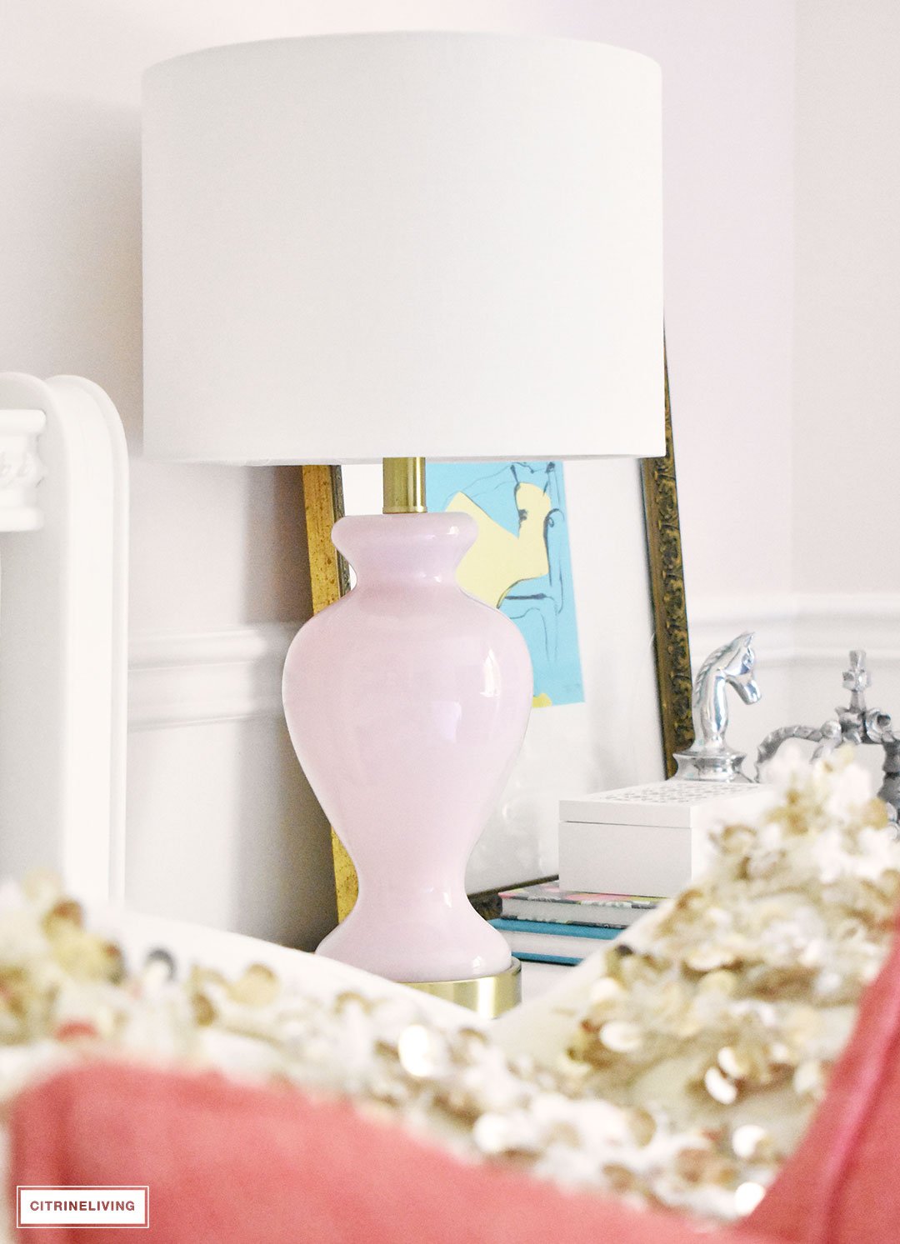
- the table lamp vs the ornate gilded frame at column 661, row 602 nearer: the table lamp
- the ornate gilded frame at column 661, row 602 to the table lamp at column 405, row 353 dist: 0.68 metres
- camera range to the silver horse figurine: 2.03 metres
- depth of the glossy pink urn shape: 1.61 metres
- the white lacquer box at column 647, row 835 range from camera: 1.82 metres
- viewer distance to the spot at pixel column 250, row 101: 1.53 metres
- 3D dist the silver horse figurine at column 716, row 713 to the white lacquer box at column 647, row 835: 0.24 metres
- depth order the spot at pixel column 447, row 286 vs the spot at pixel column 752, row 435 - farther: the spot at pixel column 752, row 435
